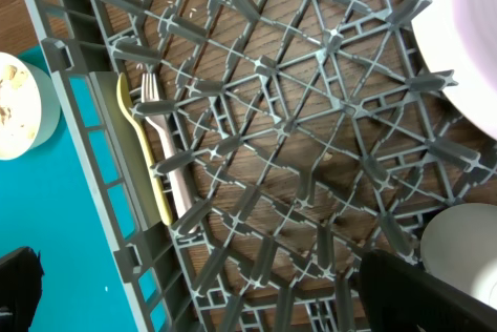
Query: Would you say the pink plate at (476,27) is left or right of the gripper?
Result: right
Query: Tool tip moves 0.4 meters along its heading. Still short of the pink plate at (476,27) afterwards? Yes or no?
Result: No.
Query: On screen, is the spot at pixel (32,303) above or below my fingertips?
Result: Below.
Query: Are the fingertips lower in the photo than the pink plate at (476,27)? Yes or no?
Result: Yes.
